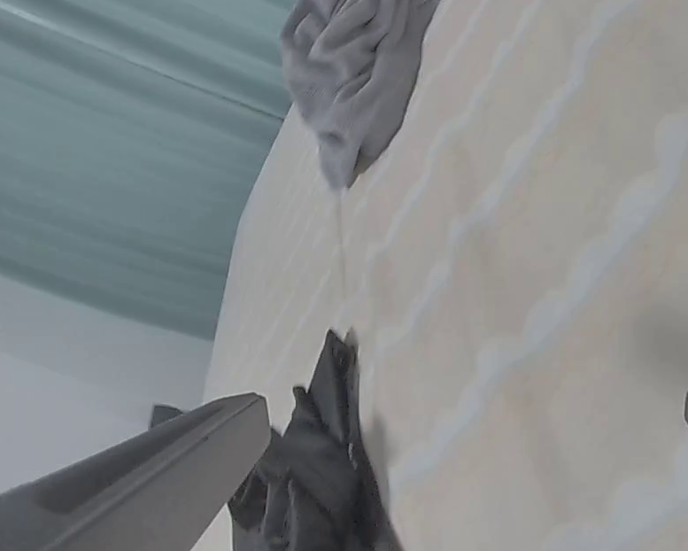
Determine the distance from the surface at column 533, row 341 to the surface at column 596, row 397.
about 0.038 m
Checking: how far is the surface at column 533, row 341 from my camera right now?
about 0.167 m
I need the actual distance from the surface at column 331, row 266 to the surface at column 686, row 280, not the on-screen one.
about 0.353 m
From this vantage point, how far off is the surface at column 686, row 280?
about 0.109 m
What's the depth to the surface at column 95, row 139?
about 1.893 m
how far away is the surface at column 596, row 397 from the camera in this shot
about 0.134 m
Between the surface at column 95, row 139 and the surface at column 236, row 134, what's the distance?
about 0.644 m
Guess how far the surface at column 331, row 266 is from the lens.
about 0.445 m
